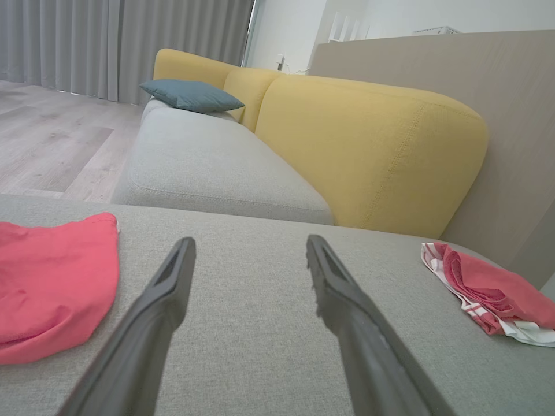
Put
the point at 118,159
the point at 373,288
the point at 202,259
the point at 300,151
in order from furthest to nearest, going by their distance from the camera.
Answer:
1. the point at 118,159
2. the point at 300,151
3. the point at 373,288
4. the point at 202,259

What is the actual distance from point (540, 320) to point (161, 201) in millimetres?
662

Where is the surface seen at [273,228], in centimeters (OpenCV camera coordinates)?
(-0.7, 3.5, 48.6)

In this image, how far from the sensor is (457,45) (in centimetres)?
93.8

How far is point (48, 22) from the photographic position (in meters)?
2.653

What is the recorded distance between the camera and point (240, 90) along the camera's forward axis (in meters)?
2.041

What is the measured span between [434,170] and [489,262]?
0.251 metres

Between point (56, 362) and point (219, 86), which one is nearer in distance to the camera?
point (56, 362)

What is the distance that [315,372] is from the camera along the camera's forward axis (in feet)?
0.798

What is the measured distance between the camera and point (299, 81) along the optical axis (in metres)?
1.294

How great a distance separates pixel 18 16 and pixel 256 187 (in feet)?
12.019

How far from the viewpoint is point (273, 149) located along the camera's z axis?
1.356 m

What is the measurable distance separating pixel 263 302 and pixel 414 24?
66.12 inches

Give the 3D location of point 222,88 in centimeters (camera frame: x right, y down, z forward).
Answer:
(-51.6, -113.2, 267.1)

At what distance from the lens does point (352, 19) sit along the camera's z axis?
177.9 centimetres

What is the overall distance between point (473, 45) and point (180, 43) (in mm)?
3174

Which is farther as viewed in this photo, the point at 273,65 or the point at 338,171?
the point at 273,65

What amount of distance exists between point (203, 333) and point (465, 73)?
1050mm

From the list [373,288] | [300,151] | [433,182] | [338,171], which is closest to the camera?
[373,288]

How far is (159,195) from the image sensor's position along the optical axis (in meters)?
0.592

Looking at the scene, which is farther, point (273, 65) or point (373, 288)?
point (273, 65)

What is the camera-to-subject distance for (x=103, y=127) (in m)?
2.070

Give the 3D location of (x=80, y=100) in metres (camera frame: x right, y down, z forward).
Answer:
(-1.999, -1.104, 2.696)
